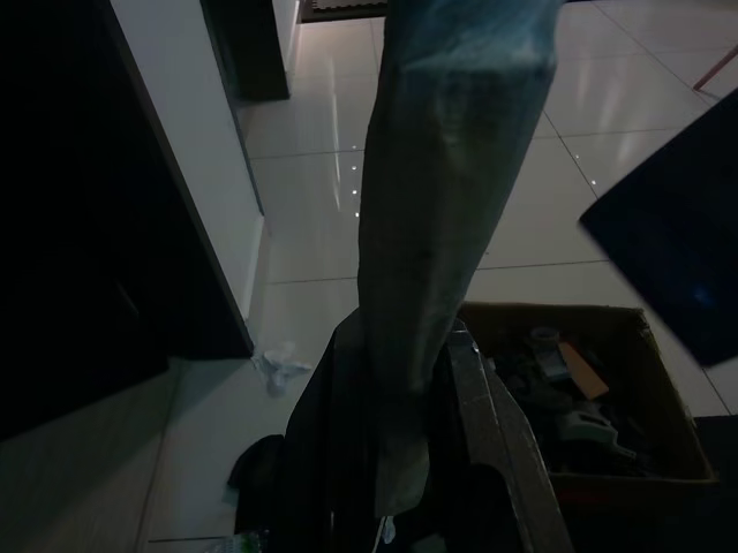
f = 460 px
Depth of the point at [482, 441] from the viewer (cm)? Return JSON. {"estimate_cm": 6.4}
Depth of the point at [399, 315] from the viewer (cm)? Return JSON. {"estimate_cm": 6.4}
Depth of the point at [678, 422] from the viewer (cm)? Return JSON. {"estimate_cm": 63.1}
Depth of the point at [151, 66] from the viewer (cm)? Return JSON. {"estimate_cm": 54.1}
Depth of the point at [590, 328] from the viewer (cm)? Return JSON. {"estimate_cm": 77.5}
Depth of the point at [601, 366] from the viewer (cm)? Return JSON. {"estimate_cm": 77.8}
